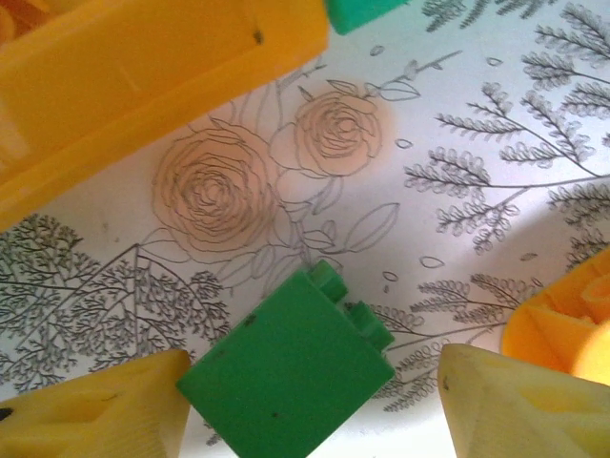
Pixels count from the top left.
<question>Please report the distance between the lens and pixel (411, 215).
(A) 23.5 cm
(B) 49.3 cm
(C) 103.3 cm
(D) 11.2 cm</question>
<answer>D</answer>
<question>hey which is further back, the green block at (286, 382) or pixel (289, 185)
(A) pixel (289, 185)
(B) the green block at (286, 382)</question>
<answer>A</answer>
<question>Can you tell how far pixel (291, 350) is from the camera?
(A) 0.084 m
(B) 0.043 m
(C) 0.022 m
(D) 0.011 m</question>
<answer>A</answer>
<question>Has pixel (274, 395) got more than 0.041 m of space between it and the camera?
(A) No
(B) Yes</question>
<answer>B</answer>
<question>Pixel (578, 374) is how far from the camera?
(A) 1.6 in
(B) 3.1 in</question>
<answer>B</answer>
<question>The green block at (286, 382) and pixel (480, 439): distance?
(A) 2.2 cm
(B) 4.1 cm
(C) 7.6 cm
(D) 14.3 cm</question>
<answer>B</answer>
